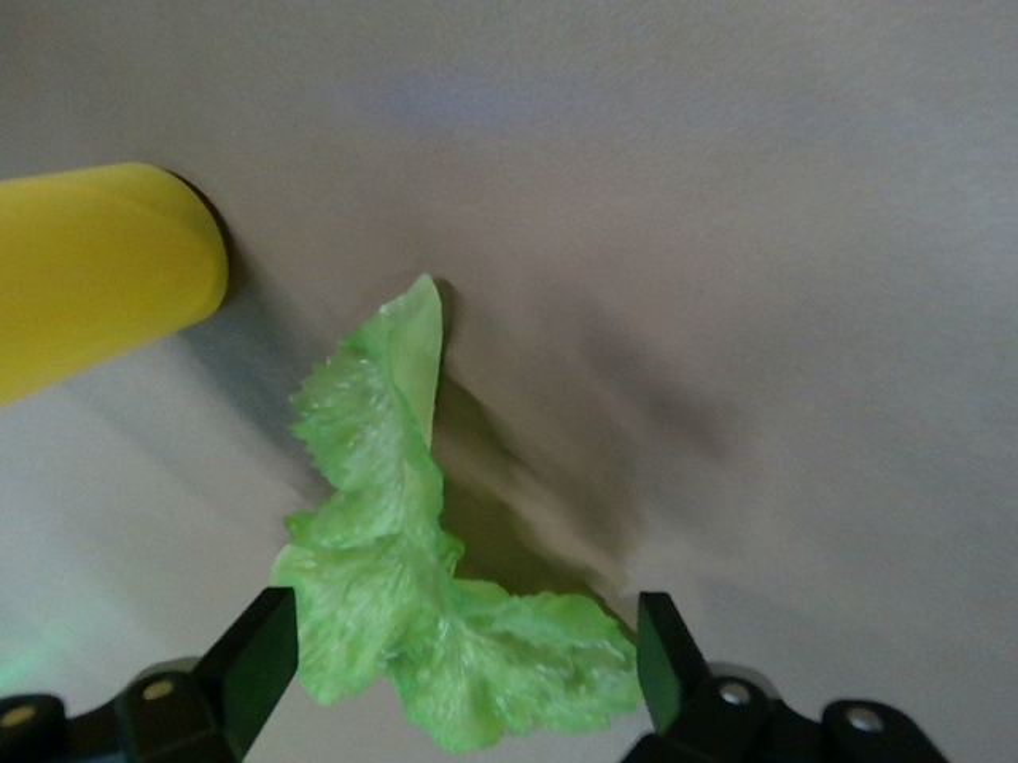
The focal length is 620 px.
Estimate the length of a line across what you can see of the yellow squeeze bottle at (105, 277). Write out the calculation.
True size ≈ 5.0 cm
Opposite edges: (90, 168), (117, 354)
Size in the image = √((117 − 90)² + (354 − 168)²) = 188 px
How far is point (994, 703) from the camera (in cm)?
15.5
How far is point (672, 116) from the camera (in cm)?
12.4
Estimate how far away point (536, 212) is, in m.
0.14
